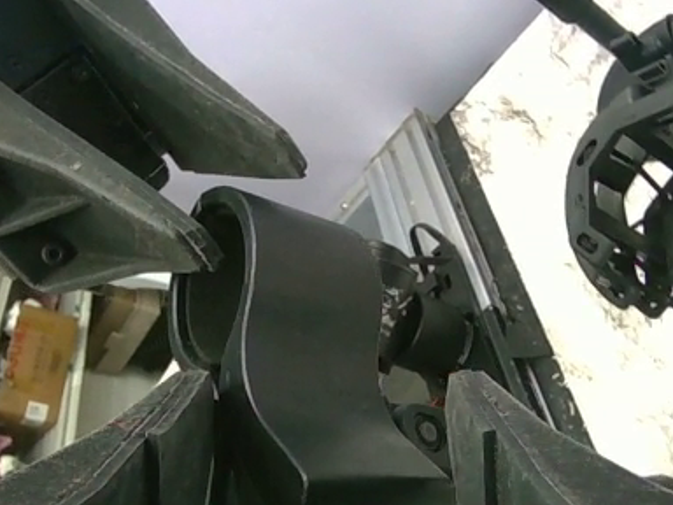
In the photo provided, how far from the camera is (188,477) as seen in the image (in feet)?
0.380

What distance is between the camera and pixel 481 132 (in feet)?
2.131

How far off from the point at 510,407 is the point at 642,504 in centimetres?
3.9

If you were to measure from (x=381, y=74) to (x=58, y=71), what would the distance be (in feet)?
1.757

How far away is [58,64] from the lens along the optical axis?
21.9 centimetres

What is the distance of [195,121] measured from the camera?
20.1cm

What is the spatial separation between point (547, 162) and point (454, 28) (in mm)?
206

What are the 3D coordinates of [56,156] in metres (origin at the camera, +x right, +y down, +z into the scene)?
(-0.068, -0.023, 0.170)

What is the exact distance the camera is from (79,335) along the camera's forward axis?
2.484 metres

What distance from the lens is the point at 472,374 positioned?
0.438 ft

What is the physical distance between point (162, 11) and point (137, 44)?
48.9 centimetres

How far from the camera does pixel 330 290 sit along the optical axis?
0.161m

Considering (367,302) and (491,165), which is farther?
(491,165)

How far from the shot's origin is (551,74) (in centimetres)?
59.8

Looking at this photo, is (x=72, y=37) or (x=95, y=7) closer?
(x=95, y=7)

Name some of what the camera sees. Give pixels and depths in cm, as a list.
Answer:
- clip [305,342]: 14.9 cm

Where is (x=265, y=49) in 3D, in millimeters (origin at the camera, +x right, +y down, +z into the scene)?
(-68, -196, 683)

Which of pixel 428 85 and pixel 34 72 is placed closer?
pixel 34 72
